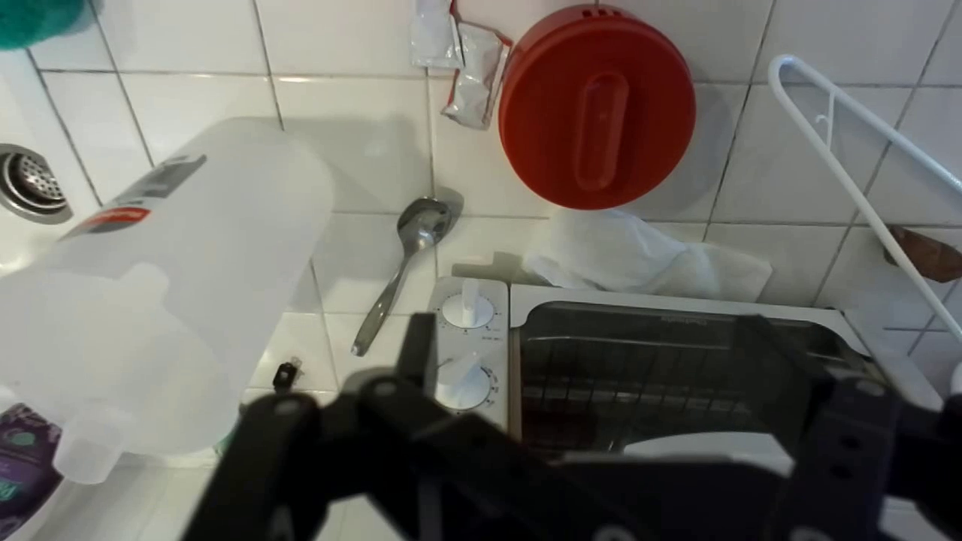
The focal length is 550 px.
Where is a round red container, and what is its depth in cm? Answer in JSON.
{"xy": [596, 113], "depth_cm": 32.5}
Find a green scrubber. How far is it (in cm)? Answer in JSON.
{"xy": [45, 25], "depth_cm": 34.6}
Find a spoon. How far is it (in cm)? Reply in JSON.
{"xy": [425, 216], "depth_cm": 42.8}
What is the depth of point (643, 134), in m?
0.337
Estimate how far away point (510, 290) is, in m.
0.487
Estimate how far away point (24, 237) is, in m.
0.743
